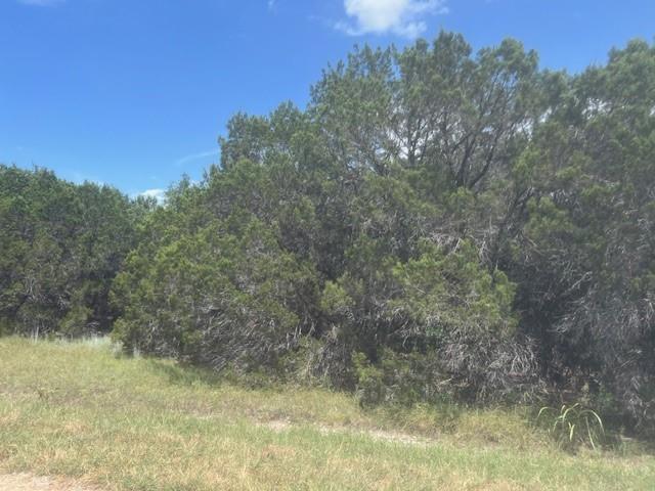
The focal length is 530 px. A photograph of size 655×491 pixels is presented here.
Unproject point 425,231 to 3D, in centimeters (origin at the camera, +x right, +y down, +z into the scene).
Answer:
(188, -27, 1012)

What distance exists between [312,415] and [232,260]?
3781mm

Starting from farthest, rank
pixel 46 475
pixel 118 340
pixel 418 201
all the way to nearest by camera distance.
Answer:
pixel 118 340 > pixel 418 201 > pixel 46 475

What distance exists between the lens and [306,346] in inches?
432

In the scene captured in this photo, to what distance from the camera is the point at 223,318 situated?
11297 mm

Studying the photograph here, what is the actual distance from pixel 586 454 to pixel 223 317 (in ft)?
23.5

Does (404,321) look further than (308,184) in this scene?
No

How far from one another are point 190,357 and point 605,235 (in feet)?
29.3

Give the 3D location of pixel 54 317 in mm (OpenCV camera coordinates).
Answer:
(-9643, 2551, 18656)

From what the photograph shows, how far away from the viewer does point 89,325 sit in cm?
1927

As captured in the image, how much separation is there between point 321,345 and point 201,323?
2.75 meters

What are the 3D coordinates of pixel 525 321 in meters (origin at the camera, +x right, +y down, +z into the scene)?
(3.95, 1.52, 10.52)

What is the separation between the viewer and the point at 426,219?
10.1 meters

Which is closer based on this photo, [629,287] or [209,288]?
[629,287]

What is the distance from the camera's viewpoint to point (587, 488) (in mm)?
5031

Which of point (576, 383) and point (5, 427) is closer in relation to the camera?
point (5, 427)

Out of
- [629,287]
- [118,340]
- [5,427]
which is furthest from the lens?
[118,340]

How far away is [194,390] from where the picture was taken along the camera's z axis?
10.4 m

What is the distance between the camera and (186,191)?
69.2 ft

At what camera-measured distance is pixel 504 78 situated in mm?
10727

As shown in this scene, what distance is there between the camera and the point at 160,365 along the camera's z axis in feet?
41.5

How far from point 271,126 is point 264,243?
220 inches

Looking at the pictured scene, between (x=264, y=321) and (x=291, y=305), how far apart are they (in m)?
0.81
